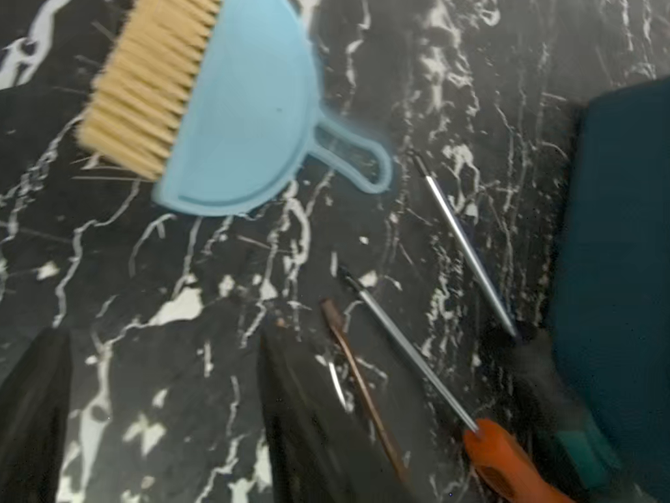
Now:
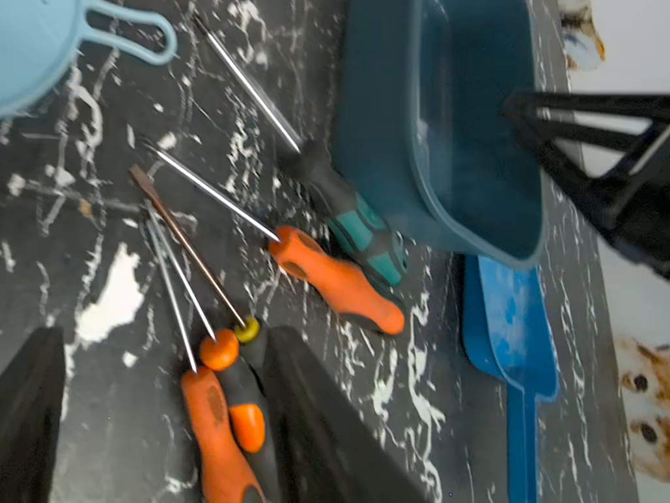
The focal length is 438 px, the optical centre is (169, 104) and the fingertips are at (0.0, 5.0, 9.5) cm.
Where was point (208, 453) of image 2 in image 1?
out of view
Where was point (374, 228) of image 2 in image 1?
[610, 465]
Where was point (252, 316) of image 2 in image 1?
out of view
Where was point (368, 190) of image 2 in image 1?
[601, 410]
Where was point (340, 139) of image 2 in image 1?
[556, 330]
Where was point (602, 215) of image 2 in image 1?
out of view
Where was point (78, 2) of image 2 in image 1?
[308, 116]
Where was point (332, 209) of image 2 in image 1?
[551, 420]
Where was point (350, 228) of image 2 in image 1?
[574, 452]
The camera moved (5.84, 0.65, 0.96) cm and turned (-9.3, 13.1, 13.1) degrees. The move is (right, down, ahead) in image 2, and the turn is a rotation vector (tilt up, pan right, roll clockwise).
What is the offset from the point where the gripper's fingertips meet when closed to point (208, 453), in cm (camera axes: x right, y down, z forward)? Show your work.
Match in image 1: out of view, so can't triangulate
Depth by eye ≈ 19.9 cm
Right of the camera ≈ 1.8 cm
Down from the camera ≈ 14.9 cm
From the fingertips = (right, down, depth) − fingertips = (1.8, 14.9, 19.9) − (0.0, 5.0, 9.5) = (1.8, 9.9, 10.4) cm
Between the fingers? no
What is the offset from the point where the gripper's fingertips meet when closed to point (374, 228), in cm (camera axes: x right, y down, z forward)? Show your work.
Match in image 1: (610, 465)
Lens distortion: small
With the camera's turn undone = (610, 465) rotated by (9.3, -13.1, -13.1) degrees = (462, 242)
Disparity in x = 462 − 374 = 88 px
Pixels from centre = 462 − 169 = 293 px
Depth = (focal length × move right − pixels from centre × move ahead) ÷ disparity = (438 × 5.84 − 293 × 0.96) ÷ 88 = (2557.92 − 281.28) ÷ 88 = 2276.64 ÷ 88 = 25.9 cm
Right of the camera ≈ 12.2 cm
Down from the camera ≈ 6.9 cm
From the fingertips = (right, down, depth) − fingertips = (12.2, 6.9, 25.9) − (0.0, 5.0, 9.5) = (12.2, 1.9, 16.4) cm
Between the fingers? no
